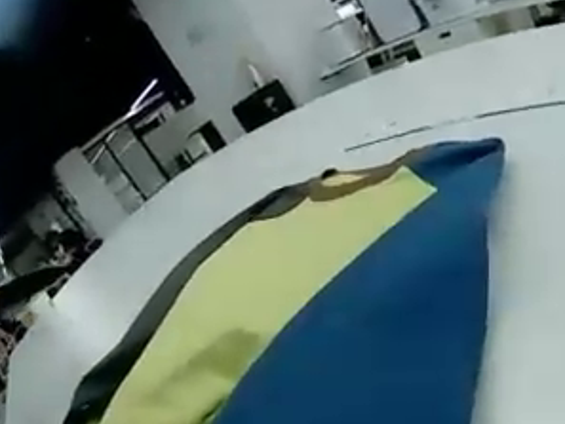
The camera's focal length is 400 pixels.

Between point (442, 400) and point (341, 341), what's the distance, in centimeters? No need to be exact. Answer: I'd say 5 centimeters.
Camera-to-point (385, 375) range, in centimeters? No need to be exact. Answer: Looks like 13 centimeters.
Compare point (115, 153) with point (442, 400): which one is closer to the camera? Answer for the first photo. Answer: Point (442, 400), I think.
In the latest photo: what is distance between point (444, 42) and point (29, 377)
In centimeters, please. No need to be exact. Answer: They're about 236 centimeters apart.
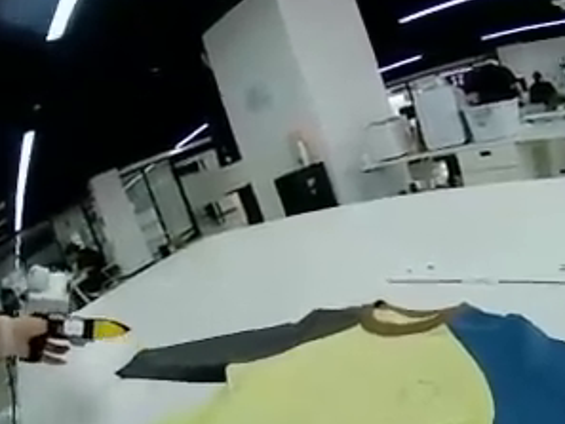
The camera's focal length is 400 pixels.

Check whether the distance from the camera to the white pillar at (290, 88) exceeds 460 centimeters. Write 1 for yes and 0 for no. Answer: 0
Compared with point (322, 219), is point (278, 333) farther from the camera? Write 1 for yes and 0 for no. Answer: 0
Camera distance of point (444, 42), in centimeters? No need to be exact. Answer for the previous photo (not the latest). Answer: Somewhere near 205 centimeters.
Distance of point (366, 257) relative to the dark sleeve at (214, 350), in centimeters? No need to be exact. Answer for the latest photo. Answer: That's roughly 33 centimeters.
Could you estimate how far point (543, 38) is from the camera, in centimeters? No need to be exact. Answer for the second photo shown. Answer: Estimated at 520 centimeters.
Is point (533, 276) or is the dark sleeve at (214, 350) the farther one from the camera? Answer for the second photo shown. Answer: That would be the dark sleeve at (214, 350).
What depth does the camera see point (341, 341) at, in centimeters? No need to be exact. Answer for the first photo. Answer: Roughly 15 centimeters from the viewpoint.
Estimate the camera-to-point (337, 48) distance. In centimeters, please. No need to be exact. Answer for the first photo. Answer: About 258 centimeters.
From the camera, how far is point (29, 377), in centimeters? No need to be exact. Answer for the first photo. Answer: 64 centimeters.
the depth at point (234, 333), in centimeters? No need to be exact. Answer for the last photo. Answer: Around 60 centimeters.
